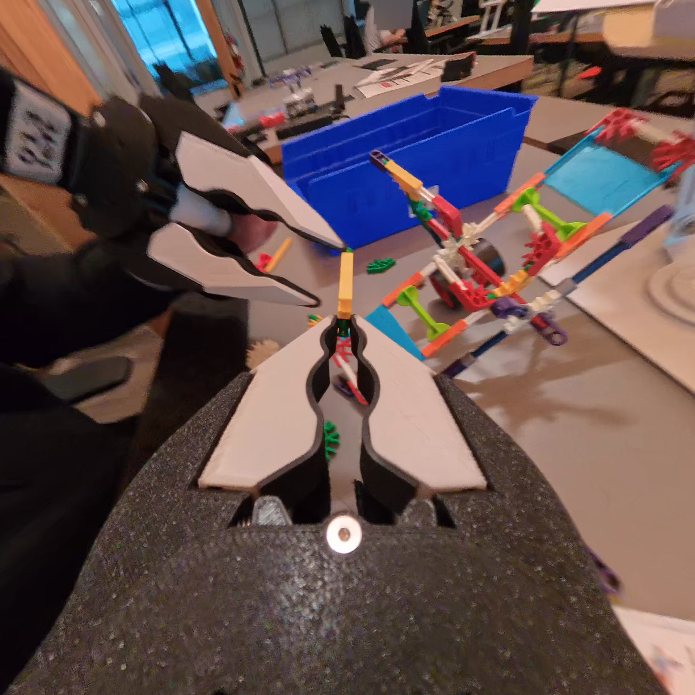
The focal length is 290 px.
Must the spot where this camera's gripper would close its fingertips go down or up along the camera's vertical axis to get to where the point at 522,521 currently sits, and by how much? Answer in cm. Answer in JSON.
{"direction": "down", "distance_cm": 4.9}

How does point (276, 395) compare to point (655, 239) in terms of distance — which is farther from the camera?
point (655, 239)

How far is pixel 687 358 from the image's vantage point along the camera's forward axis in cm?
20.5

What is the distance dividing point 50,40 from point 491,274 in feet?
2.582

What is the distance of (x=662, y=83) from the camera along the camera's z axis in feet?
5.863

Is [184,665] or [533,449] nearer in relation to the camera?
[184,665]

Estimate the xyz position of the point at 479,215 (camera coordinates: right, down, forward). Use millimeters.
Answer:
(176, -176, 389)

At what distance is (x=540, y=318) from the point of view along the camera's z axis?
19.0cm

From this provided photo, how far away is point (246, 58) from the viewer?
4.088 m

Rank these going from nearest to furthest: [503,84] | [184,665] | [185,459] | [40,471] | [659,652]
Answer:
1. [184,665]
2. [185,459]
3. [659,652]
4. [40,471]
5. [503,84]

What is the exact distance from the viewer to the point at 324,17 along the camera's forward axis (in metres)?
4.834

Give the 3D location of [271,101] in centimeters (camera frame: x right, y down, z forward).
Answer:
(-31.1, -100.5, 119.0)

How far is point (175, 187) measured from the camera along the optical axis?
17.3 centimetres

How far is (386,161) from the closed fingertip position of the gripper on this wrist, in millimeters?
154

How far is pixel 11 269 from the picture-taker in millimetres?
287

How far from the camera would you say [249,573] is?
46 mm

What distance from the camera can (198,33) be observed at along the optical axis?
4166 millimetres

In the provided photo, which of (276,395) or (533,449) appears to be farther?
(533,449)

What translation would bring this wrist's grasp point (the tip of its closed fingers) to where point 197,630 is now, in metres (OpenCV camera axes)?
(-0.021, 0.054, -0.112)

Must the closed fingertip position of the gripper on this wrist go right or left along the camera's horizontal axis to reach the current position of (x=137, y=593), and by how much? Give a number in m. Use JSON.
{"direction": "left", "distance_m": 0.032}

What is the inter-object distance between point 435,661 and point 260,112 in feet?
4.424

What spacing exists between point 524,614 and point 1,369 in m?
0.369

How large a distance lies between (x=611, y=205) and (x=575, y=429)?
0.148 metres

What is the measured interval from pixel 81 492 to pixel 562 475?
1.144ft

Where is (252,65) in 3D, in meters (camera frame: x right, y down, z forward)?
(-1.350, -4.009, 4.142)

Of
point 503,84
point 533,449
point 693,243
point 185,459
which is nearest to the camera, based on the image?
point 185,459

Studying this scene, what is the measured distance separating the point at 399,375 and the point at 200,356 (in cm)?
26.1
